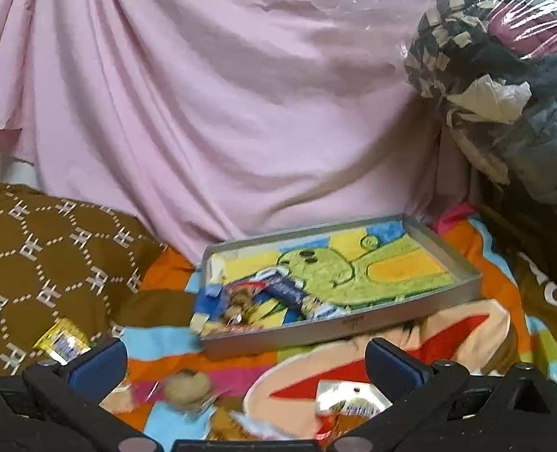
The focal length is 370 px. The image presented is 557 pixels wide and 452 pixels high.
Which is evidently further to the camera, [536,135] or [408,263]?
[408,263]

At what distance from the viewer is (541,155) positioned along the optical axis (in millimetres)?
376

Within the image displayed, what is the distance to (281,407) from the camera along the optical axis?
13.03 inches

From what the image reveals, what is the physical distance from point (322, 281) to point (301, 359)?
153mm

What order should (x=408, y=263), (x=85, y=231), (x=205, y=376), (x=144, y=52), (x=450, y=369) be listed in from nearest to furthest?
(x=450, y=369) → (x=205, y=376) → (x=85, y=231) → (x=408, y=263) → (x=144, y=52)

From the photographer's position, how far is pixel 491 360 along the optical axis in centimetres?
31.9

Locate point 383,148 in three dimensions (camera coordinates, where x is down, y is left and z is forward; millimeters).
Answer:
(-138, -187, 627)

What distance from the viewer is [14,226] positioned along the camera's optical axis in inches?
16.25

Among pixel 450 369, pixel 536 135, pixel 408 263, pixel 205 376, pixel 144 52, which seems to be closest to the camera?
pixel 450 369

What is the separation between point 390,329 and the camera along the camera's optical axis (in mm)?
420

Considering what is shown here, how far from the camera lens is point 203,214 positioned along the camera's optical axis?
1.962 ft

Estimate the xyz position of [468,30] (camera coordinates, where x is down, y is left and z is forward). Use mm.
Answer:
(-250, -244, 374)

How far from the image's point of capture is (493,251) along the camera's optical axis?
49.6 centimetres

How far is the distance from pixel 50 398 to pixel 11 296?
0.405 meters

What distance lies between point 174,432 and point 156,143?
46.1cm

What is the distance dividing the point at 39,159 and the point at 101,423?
2.126ft

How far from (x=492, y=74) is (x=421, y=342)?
34.6cm

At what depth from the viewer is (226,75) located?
596 mm

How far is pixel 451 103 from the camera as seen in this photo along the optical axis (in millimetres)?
467

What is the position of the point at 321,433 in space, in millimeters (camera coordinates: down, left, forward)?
(197, -45, 313)

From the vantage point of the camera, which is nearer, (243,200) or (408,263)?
(408,263)

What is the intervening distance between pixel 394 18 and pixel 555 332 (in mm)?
556

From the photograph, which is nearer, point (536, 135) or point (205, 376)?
point (205, 376)
